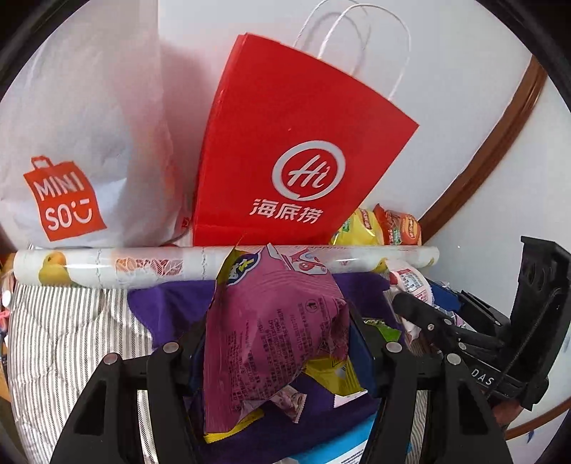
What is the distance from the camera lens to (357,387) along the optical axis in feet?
0.303

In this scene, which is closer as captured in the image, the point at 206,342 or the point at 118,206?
the point at 206,342

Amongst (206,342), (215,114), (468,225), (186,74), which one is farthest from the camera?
(468,225)

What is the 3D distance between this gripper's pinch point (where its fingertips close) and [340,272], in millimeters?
214

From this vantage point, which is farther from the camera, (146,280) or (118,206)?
(146,280)

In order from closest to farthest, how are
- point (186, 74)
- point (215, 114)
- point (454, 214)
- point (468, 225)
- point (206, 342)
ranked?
1. point (206, 342)
2. point (215, 114)
3. point (186, 74)
4. point (468, 225)
5. point (454, 214)

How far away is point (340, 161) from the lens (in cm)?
22.7

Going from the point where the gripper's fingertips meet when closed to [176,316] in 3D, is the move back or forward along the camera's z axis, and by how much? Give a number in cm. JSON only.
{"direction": "forward", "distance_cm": 7.3}

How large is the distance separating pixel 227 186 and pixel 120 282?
158 millimetres

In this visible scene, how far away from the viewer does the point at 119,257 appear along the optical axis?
0.601 feet

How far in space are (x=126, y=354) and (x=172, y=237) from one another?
0.166 metres

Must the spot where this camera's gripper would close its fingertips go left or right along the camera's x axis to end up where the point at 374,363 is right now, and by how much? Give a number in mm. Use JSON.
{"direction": "right", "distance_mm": 34}

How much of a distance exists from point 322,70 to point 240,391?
0.221m

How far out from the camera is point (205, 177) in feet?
0.675

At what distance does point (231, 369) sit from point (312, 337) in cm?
3.5

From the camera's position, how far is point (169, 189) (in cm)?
21.9

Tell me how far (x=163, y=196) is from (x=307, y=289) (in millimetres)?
200

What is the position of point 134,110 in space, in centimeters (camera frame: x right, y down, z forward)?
(-11.0, -10.2, 11.2)

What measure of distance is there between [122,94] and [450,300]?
0.322 m

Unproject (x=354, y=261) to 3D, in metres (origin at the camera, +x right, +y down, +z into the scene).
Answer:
(0.114, 0.022, 0.331)

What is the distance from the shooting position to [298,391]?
0.221 meters

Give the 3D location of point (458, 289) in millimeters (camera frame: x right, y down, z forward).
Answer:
(567, 135, 528)

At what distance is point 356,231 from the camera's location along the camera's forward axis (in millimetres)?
402

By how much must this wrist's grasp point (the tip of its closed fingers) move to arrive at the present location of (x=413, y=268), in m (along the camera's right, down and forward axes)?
(0.117, -0.016, 0.040)

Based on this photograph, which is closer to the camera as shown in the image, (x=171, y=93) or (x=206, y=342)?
(x=206, y=342)

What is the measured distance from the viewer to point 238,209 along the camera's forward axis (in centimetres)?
25.6

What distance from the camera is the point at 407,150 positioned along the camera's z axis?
37.9cm
